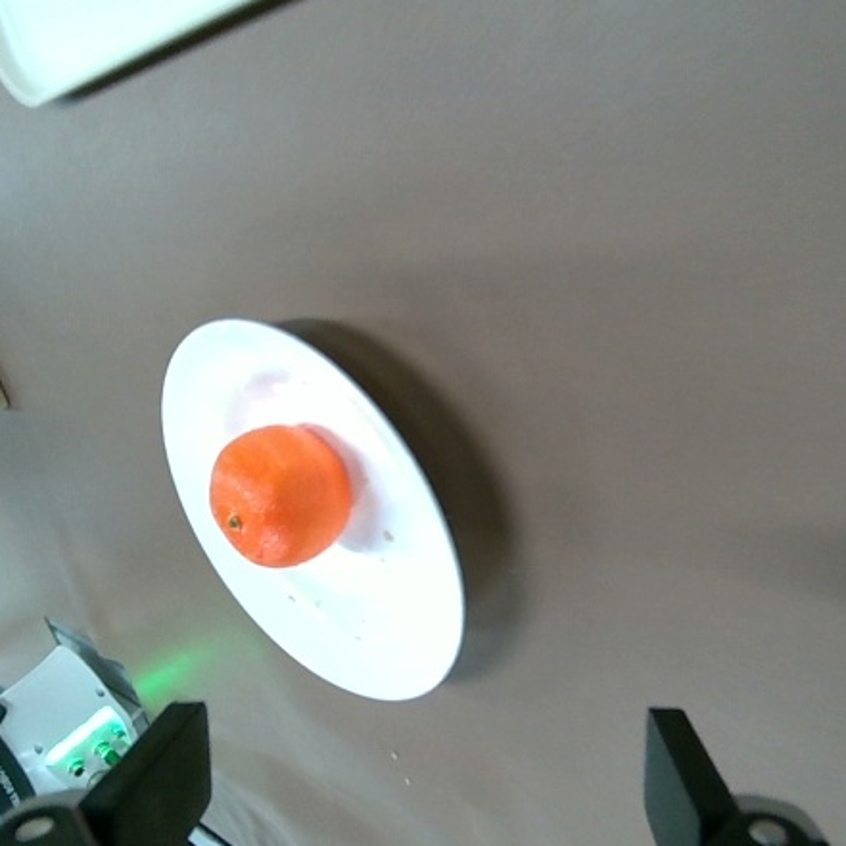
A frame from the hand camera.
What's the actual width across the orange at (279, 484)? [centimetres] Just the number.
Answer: 6.7
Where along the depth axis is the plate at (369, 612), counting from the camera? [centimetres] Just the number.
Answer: 42.6
